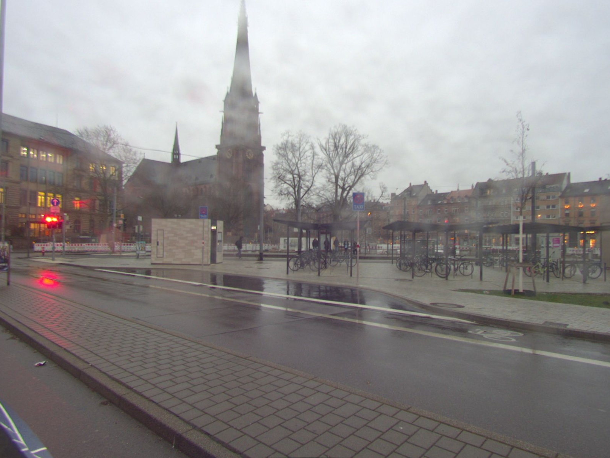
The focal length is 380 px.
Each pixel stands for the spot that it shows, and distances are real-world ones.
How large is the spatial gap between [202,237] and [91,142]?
52839 millimetres

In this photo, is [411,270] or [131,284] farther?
[411,270]

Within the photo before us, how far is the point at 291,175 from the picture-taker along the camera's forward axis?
69979 mm

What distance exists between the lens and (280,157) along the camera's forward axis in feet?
214

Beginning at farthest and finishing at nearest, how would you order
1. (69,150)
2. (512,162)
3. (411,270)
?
1. (69,150)
2. (411,270)
3. (512,162)

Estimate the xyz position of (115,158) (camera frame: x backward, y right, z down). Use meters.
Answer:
(-64.19, -31.79, -11.52)

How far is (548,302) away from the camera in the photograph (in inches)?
401

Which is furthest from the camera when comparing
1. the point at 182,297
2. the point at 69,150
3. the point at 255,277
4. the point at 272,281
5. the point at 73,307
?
the point at 69,150

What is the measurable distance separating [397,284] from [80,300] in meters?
10.3

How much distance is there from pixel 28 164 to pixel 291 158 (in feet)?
163

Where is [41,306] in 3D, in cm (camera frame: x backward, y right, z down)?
(-762, -523, 149)

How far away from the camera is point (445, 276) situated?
1845 cm

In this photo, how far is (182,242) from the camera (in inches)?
923

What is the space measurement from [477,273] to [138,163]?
207ft

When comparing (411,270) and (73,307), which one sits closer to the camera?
(73,307)

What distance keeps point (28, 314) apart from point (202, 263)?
647 inches

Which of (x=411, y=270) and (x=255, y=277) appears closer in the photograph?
(x=255, y=277)

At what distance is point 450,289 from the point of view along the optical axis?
44.5 ft

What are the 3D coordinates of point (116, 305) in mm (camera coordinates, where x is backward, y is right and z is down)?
(-39658, -19465, 7690)

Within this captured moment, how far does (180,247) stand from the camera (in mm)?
23479

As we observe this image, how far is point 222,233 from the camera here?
25.9 metres

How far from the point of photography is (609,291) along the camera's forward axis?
13816mm

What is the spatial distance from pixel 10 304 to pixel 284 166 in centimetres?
6163
